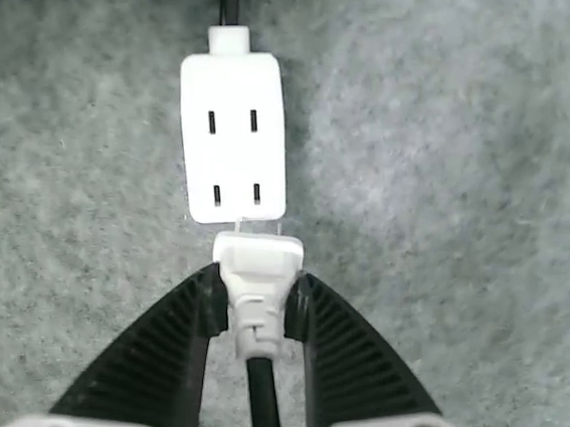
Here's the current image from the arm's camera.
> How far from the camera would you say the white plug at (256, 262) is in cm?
13
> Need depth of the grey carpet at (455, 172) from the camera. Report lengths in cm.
16
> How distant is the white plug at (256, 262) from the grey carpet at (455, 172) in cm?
8
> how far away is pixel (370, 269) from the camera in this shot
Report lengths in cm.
18
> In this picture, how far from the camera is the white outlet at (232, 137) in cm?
13
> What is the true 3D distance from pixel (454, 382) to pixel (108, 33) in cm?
19
